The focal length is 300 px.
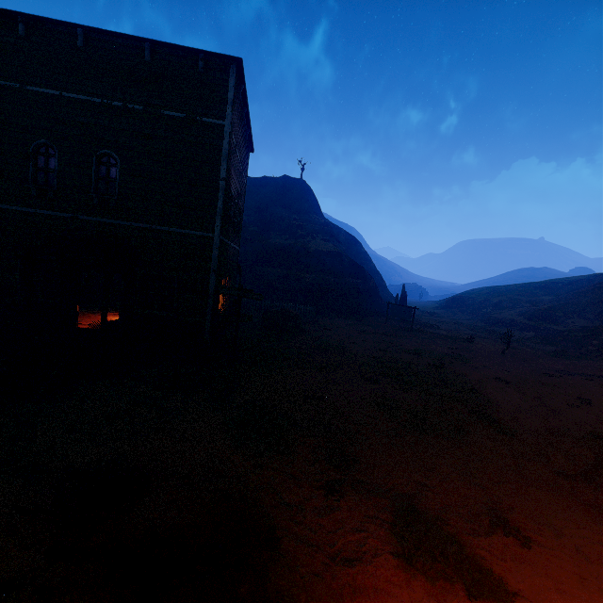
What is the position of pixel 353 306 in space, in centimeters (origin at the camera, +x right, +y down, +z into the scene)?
(538, 53, 3100)

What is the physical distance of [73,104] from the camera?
10.3m

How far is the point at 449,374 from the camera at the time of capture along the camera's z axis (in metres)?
14.4

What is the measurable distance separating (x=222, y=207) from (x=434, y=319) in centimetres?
3599

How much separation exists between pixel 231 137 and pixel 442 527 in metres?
13.1

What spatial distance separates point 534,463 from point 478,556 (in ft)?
14.6

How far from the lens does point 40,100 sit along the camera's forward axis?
1017cm

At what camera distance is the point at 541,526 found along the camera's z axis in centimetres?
564

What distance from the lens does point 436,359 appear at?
17.7 metres

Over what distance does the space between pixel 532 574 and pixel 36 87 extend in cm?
1774

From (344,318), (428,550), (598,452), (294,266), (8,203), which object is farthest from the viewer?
(294,266)

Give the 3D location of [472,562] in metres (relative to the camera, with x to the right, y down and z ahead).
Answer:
(2.60, 3.98, 4.59)

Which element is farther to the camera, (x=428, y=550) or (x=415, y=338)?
(x=415, y=338)

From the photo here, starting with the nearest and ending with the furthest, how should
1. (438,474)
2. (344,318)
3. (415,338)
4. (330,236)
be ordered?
(438,474), (415,338), (344,318), (330,236)

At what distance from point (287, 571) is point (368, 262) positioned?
178ft

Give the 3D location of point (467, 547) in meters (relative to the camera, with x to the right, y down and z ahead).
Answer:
(2.74, 4.06, 4.97)

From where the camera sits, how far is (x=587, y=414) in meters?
12.0

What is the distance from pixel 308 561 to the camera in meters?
4.39

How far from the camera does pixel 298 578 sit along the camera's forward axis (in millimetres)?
4117

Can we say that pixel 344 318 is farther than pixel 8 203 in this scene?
Yes

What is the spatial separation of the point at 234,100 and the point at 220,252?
5.66m

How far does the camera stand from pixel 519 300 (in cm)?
4712

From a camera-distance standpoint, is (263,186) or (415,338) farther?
(263,186)
